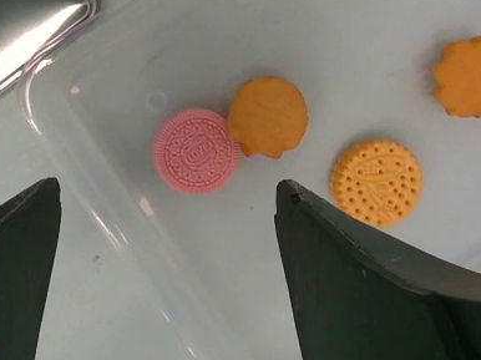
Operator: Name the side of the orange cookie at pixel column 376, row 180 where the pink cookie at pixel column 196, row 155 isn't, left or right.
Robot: right
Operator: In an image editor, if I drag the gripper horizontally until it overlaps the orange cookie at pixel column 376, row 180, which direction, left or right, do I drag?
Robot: right
